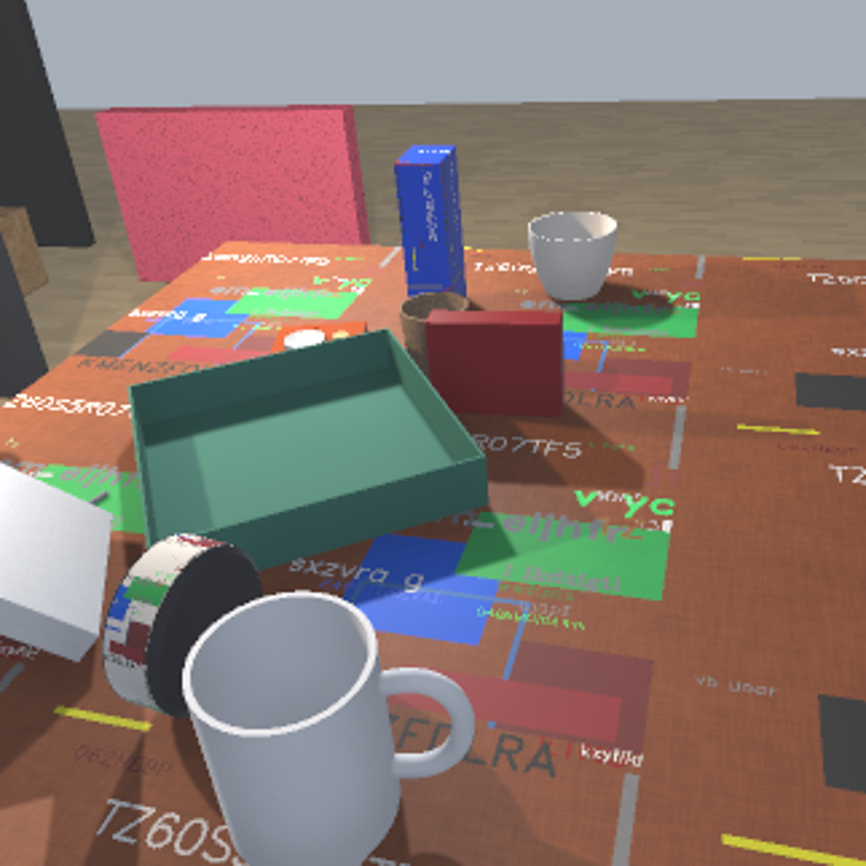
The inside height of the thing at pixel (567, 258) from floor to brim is 5.9 cm.
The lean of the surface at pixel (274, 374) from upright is 0°.
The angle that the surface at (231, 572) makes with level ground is 90°.
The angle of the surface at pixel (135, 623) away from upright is 43°.
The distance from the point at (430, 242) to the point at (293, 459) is 25.6 cm.
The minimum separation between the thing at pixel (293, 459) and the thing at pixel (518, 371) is 0.6 cm.
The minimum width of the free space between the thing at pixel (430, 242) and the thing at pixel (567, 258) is 6.2 cm.
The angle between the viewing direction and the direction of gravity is 58°.
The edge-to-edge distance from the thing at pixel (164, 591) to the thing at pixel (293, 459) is 3.9 cm.
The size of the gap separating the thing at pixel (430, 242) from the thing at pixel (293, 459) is 9.4 cm.
